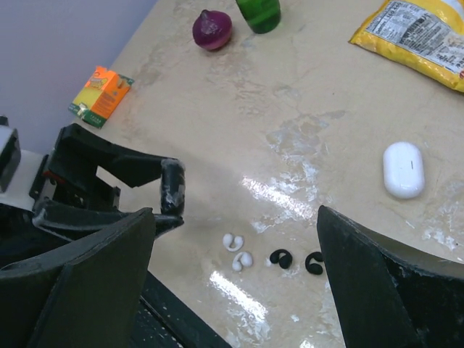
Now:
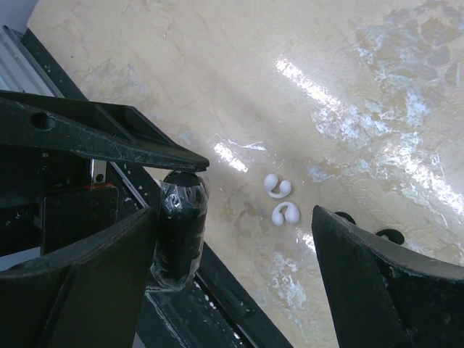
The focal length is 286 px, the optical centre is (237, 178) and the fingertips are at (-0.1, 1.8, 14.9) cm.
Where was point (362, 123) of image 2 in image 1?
[281, 187]
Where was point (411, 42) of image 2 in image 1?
[297, 136]
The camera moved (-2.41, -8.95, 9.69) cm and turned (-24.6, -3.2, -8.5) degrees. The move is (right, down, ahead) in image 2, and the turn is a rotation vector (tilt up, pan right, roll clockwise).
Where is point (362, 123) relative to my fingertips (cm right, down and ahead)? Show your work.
Same point in image 1: (281, 187)
Lens distortion: small
Without the rotation = (281, 187) rotated by (24.6, 3.2, 8.5) degrees = (310, 66)
Shift in y = 66 − 123 = -57 px
Pixels from centre = 66 − 178 = -112 px
Depth = (focal length × move down − pixels from centre × move ahead) ÷ shift = (286 × (-8.95) − (-112) × 9.69) ÷ (-57) = (-2559.7 − (-1085.28)) ÷ (-57) = -1474.42 ÷ (-57) = 25.9 cm
Right of the camera = (x − centre x) × depth ÷ focal length = (362 − 237) × 25.9 ÷ 286 = 11.3 cm
Down from the camera = (y − centre y) × depth ÷ focal length = (123 − 178) × 25.9 ÷ 286 = -5.0 cm
From the fingertips = (right, down, depth) − fingertips = (11.3, -5.0, 25.9) − (-0.1, 1.8, 14.9) = (11.4, -6.8, 11.0) cm
Is that point where the fingertips would close? no
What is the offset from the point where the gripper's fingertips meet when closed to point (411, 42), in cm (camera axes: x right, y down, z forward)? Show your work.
Same point in image 1: (297, 136)
Lens distortion: small
Without the rotation = (297, 136) rotated by (24.6, 3.2, 8.5) degrees = (343, 5)
Shift in x = 343 − 411 = -68 px
Pixels from centre = 343 − 237 = 106 px
Depth = (focal length × move right − pixels from centre × move ahead) ÷ shift = (286 × (-2.41) − 106 × 9.69) ÷ (-68) = (-689.26 − 1027.14) ÷ (-68) = -1716.4 ÷ (-68) = 25.2 cm
Right of the camera ≈ 15.5 cm
Down from the camera ≈ -12.2 cm
From the fingertips = (right, down, depth) − fingertips = (15.5, -12.2, 25.2) − (-0.1, 1.8, 14.9) = (15.6, -14.0, 10.3) cm
Is that point where the fingertips would close? no
